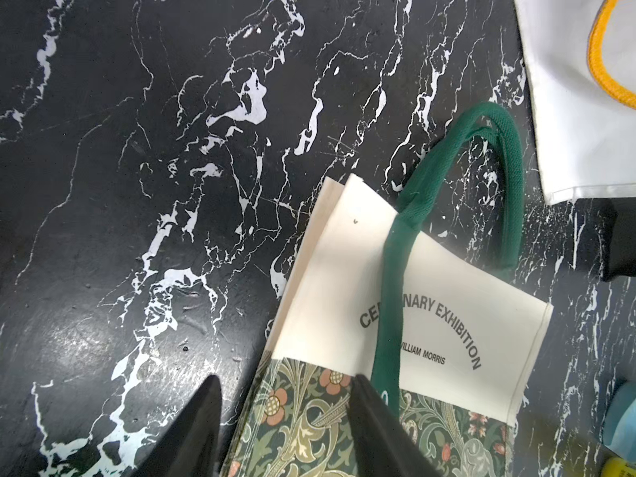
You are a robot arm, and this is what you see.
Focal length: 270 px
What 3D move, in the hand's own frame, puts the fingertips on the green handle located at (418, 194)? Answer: right by 4.7 inches, up by 0.3 inches, forward by 6.9 inches
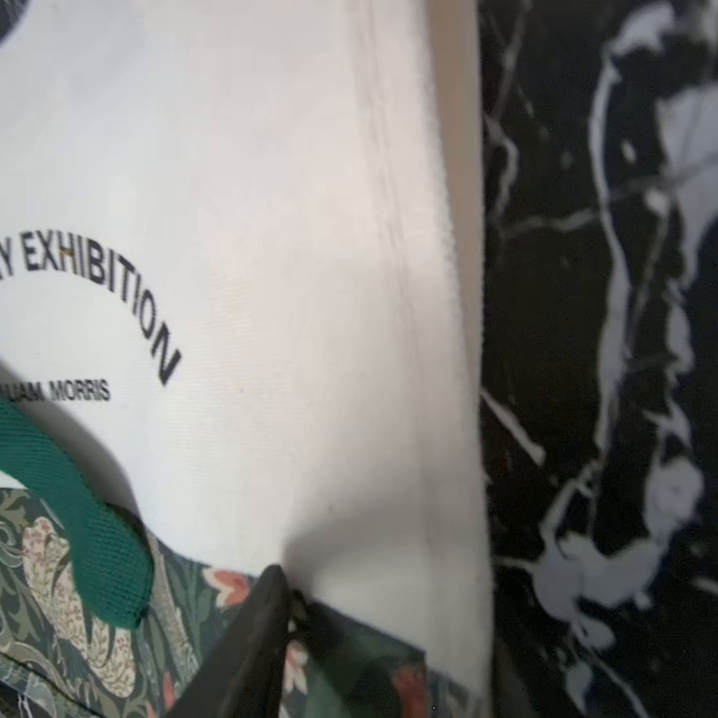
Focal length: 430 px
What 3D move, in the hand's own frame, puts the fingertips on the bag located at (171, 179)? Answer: left by 1.8 inches, up by 3.0 inches, forward by 1.3 inches
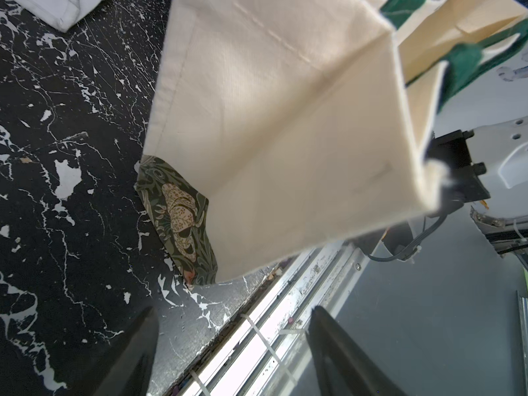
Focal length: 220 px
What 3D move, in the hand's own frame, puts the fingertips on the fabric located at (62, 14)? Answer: left by 8.5 inches, up by 5.9 inches, forward by 11.0 inches
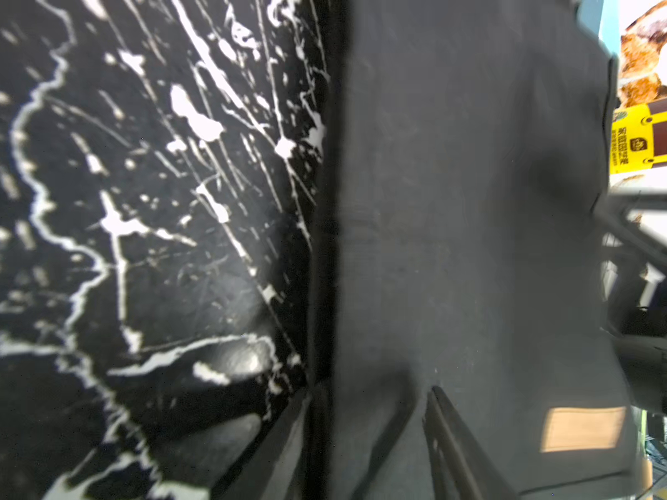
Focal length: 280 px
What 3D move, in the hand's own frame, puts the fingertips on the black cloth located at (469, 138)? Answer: right by 1.7 inches, up by 2.8 inches, forward by 2.7 inches
